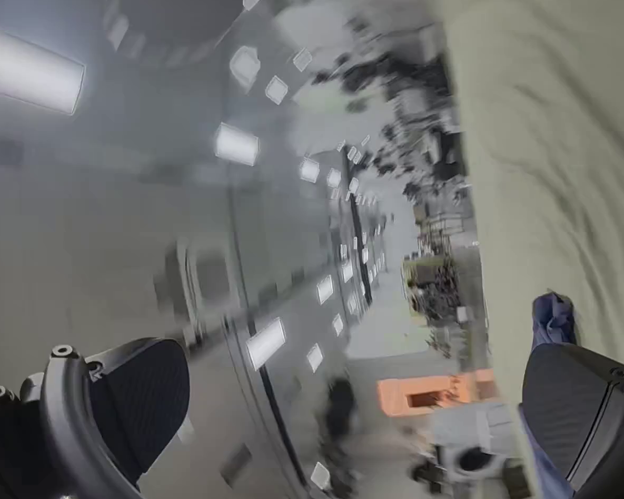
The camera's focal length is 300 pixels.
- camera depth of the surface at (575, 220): 30.1 cm.
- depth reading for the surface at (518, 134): 42.7 cm.
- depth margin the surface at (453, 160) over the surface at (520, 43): 340.3 cm.
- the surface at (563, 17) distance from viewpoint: 17.1 cm.
